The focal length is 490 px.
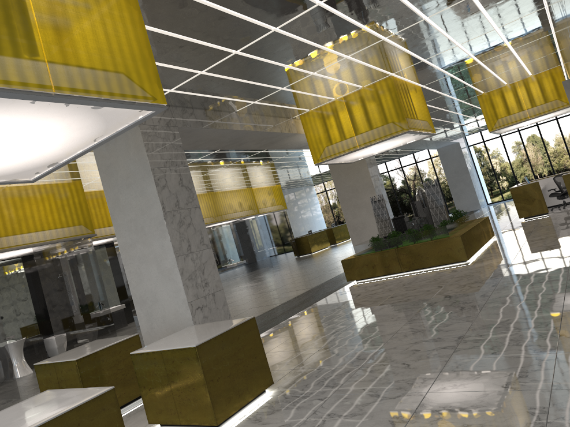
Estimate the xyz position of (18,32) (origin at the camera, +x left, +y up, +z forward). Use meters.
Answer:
(2.46, 1.73, 4.23)

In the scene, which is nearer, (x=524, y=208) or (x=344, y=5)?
(x=344, y=5)

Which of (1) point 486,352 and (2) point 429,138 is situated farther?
(2) point 429,138

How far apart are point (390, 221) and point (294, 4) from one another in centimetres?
1172

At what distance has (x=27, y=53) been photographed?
426 centimetres

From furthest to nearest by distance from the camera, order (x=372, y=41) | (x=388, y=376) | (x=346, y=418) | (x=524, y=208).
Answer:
1. (x=524, y=208)
2. (x=372, y=41)
3. (x=388, y=376)
4. (x=346, y=418)

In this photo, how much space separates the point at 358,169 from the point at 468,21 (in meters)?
10.2

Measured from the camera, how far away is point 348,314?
1228 centimetres

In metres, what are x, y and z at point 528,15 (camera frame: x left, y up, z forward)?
(-5.91, 4.97, 14.28)

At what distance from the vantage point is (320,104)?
54.7 feet

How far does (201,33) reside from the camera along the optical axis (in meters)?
8.37

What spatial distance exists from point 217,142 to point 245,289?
11.5 m

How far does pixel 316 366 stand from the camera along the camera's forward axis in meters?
8.49

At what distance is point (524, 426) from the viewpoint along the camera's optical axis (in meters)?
5.13

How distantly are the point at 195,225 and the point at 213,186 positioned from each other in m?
17.9

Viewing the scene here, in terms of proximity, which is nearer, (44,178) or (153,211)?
(153,211)

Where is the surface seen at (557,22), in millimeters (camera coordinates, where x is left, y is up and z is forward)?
(-4305, 3115, 9399)

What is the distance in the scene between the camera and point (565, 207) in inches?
1021

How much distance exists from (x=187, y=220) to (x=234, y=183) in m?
19.3

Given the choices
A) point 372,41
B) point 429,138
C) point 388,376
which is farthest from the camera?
point 429,138

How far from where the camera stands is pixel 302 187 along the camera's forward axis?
161ft

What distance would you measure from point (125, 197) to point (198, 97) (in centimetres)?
302

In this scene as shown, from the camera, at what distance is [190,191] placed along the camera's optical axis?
11363 millimetres
